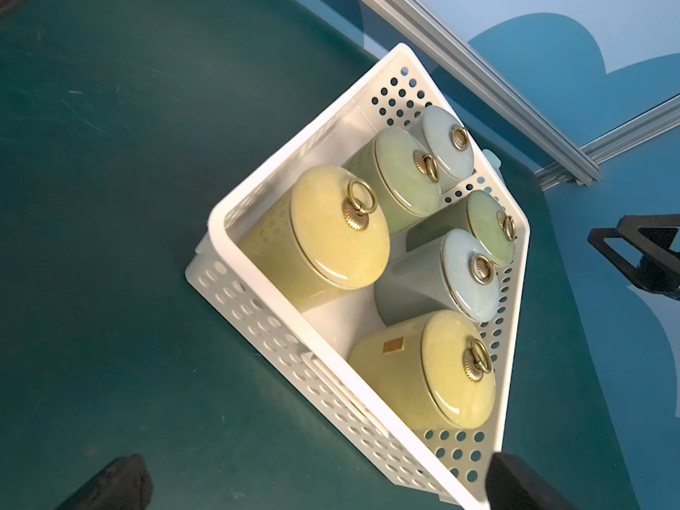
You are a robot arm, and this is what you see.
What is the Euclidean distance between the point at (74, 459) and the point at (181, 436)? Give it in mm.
Just about 53 millimetres.
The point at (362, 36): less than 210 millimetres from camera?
no
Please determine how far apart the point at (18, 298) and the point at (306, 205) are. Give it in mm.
That's roughly 161 millimetres.
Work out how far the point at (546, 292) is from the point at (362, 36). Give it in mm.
roughly 479 millimetres
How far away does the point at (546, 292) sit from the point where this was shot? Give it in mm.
Approximately 614 millimetres.
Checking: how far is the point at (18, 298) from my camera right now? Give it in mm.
It's roughly 175 millimetres from the lens.
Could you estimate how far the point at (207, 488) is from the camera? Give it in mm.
205 millimetres.
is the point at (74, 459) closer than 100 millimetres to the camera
no
